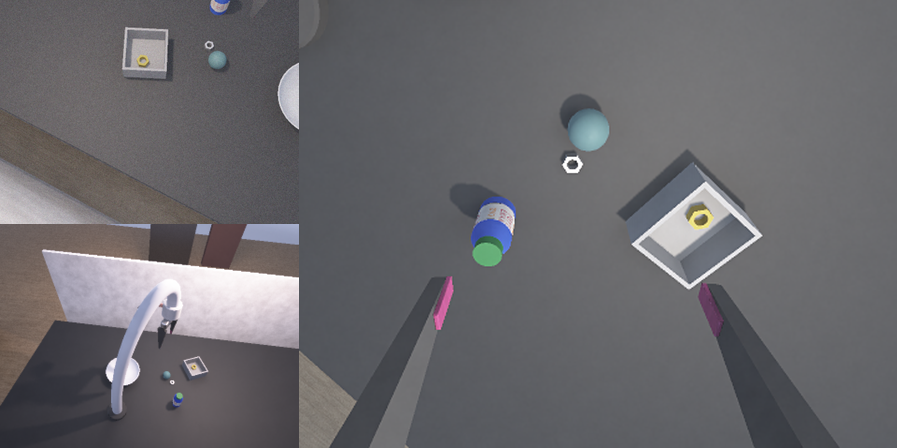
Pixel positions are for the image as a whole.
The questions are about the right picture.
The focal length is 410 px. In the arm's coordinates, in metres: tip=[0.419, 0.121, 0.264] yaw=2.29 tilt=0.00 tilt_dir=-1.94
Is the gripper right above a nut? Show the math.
Nut: at (572, 168)
Going straight down, the gripper lands at: (566, 87)
Offset right in the image ≈ 0.011 m
Offset up in the image ≈ -0.088 m
Image right, in the arm's axes = (cos(yaw), sin(yaw)) = (cos(2.29), sin(2.29)) = (-0.659, 0.752)
Image up, in the arm's axes = (-sin(yaw), cos(yaw)) = (-0.752, -0.659)
Move = offset right * image right + offset up * image up = 0.011 * (-0.659, 0.752) + (-0.088) * (-0.752, -0.659) = (0.059, 0.066) m
Target = tip + move = (0.419, 0.121) + (0.059, 0.066) = (0.478, 0.187) m
Distance to move = sqrt(0.059^2 + 0.066^2) = 0.089 m
Lined up (within 0.02 m)? 0.089 >= 0.02, so no
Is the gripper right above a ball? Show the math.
Ball: at (588, 130)
Going straight down, the gripper lands at: (566, 87)
Offset right in the image ≈ 0.023 m
Offset up in the image ≈ -0.030 m
Image right, in the arm's axes = (cos(yaw), sin(yaw)) = (cos(2.29), sin(2.29)) = (-0.659, 0.752)
Image up, in the arm's axes = (-sin(yaw), cos(yaw)) = (-0.752, -0.659)
Move = offset right * image right + offset up * image up = 0.023 * (-0.659, 0.752) + (-0.030) * (-0.752, -0.659) = (0.007, 0.037) m
Target = tip + move = (0.419, 0.121) + (0.007, 0.037) = (0.426, 0.158) m
Distance to move = sqrt(0.007^2 + 0.037^2) = 0.038 m
Lined up (within 0.02 m)? 0.038 >= 0.02, so no
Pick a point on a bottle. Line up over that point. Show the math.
Bottle: at (492, 230)
Going straight down, the gripper lands at: (566, 87)
Offset right in the image ≈ -0.073 m
Offset up in the image ≈ -0.134 m
Image right, in the arm's axes = (cos(yaw), sin(yaw)) = (cos(2.29), sin(2.29)) = (-0.659, 0.752)
Image up, in the arm's axes = (-sin(yaw), cos(yaw)) = (-0.752, -0.659)
Move = offset right * image right + offset up * image up = -0.073 * (-0.659, 0.752) + (-0.134) * (-0.752, -0.659) = (0.149, 0.033) m
Target = tip + move = (0.419, 0.121) + (0.149, 0.033) = (0.568, 0.154) m
Distance to move = sqrt(0.149^2 + 0.033^2) = 0.153 m
Already lined up (within 0.02 m)? 0.153 >= 0.02, so no
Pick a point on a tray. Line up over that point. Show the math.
Tray: at (678, 234)
Going straight down, the gripper lands at: (566, 87)
Offset right in the image ≈ 0.146 m
Offset up in the image ≈ -0.175 m
Image right, in the arm's axes = (cos(yaw), sin(yaw)) = (cos(2.29), sin(2.29)) = (-0.659, 0.752)
Image up, in the arm's axes = (-sin(yaw), cos(yaw)) = (-0.752, -0.659)
Move = offset right * image right + offset up * image up = 0.146 * (-0.659, 0.752) + (-0.175) * (-0.752, -0.659) = (0.035, 0.225) m
Target = tip + move = (0.419, 0.121) + (0.035, 0.225) = (0.454, 0.346) m
Distance to move = sqrt(0.035^2 + 0.225^2) = 0.228 m
Already lined up (within 0.02 m)? 0.228 >= 0.02, so no
